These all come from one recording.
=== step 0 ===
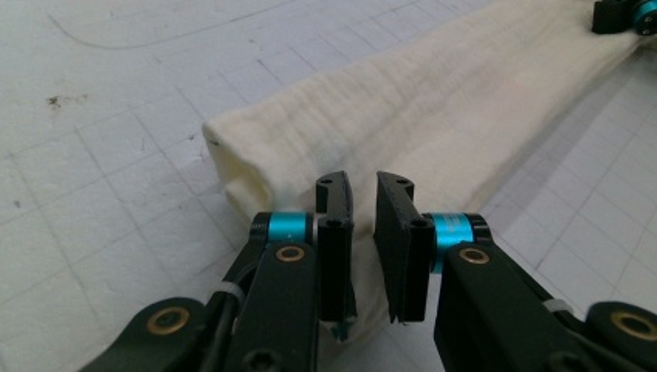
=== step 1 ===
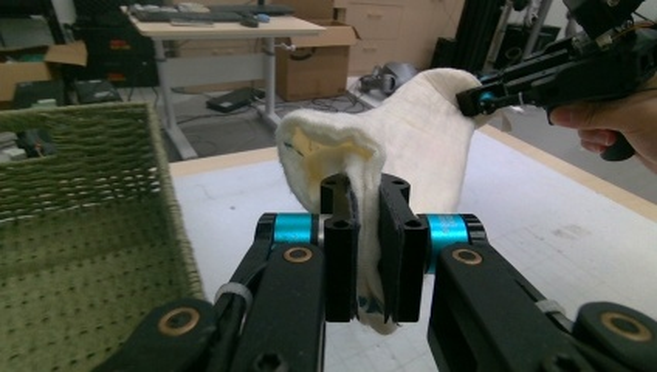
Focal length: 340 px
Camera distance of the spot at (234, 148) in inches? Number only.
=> 74
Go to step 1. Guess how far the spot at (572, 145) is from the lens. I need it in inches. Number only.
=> 93
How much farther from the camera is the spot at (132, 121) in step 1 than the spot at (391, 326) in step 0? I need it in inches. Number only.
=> 10
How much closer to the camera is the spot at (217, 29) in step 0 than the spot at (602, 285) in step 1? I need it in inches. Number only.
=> 7
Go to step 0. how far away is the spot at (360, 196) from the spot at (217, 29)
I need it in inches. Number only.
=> 5
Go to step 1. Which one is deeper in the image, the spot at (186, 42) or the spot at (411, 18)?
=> spot at (411, 18)
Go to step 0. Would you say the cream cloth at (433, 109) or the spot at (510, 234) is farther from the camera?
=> cream cloth at (433, 109)
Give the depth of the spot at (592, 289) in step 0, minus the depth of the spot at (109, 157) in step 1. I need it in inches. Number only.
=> -9
